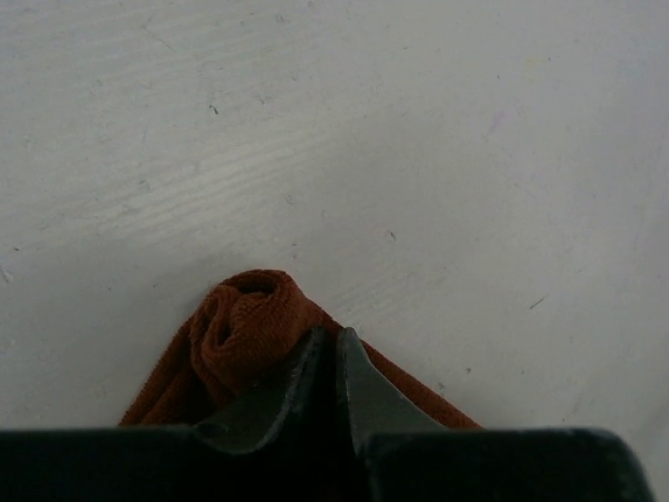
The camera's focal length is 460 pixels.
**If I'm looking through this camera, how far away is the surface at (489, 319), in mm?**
Approximately 190 millimetres.

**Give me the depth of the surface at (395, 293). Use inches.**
That's 6.8 inches.

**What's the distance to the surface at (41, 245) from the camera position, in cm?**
12.6 centimetres, roughly.

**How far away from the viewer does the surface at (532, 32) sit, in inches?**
It's 8.1 inches away.

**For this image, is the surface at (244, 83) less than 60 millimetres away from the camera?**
No.

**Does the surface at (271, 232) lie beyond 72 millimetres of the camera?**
Yes.

